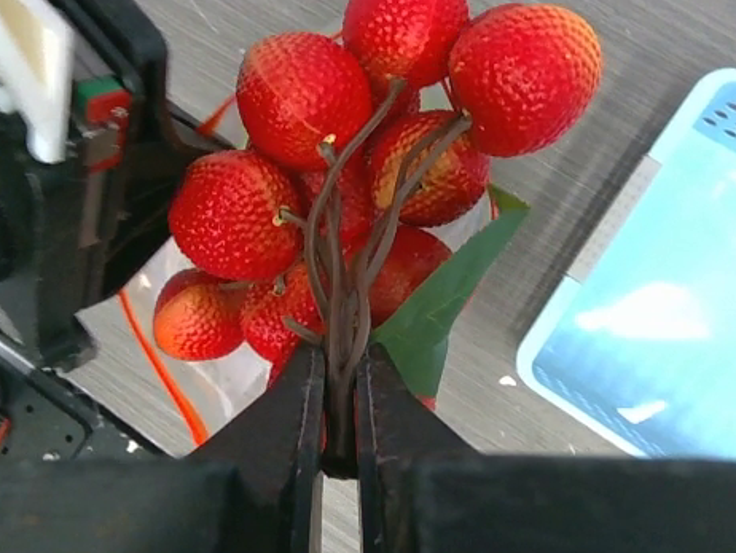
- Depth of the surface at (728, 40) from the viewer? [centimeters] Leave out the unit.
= 42.3
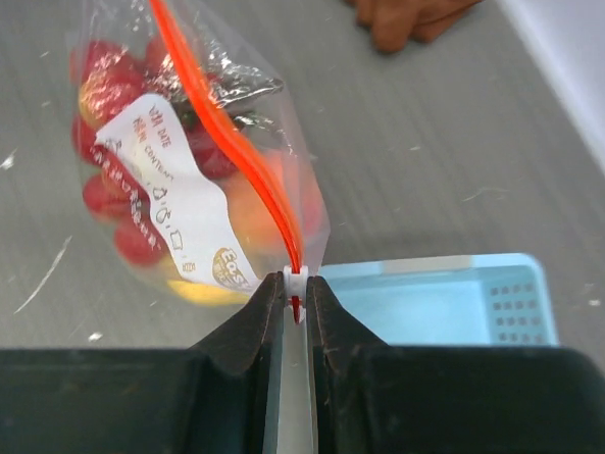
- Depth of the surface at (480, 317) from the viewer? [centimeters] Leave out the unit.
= 41.0
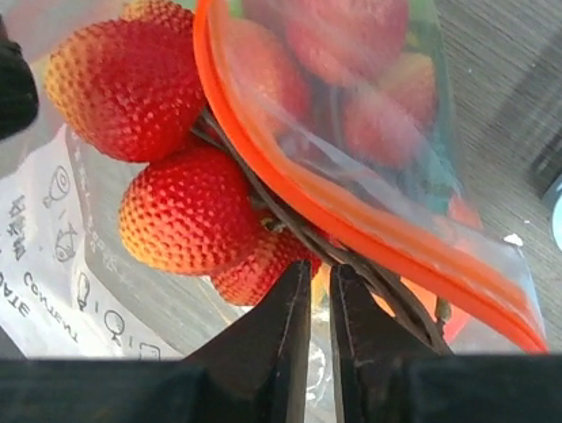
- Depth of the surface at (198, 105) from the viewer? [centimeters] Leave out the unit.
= 13.8
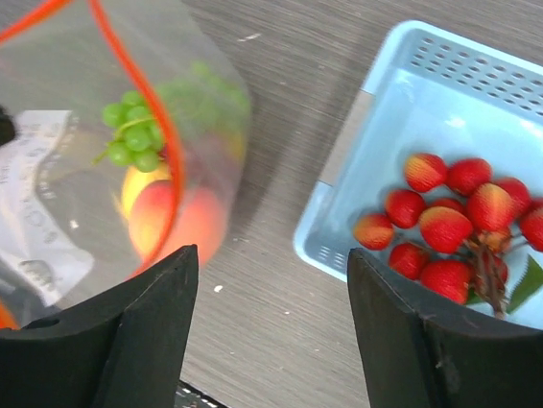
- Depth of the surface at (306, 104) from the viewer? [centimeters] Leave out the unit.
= 38.9
